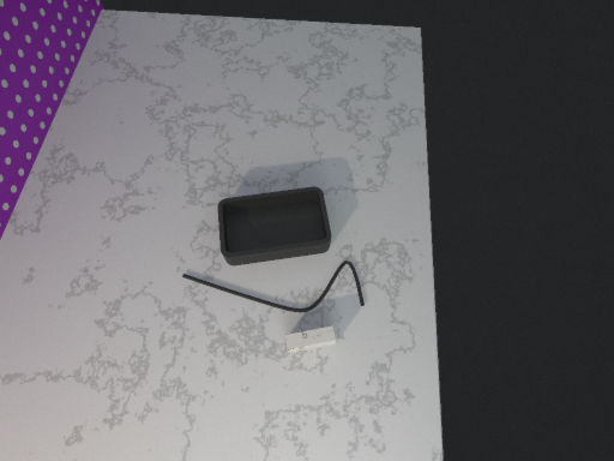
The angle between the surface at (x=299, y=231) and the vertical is 90°.
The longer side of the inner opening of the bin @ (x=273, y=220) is 7.0 inches.
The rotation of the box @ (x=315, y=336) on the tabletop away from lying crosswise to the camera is 11°.
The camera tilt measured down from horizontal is 65°.
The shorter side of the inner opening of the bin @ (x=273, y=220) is 4.0 inches.
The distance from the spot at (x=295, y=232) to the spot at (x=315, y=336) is 7.9 inches.
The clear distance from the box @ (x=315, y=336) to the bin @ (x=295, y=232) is 5.5 inches.
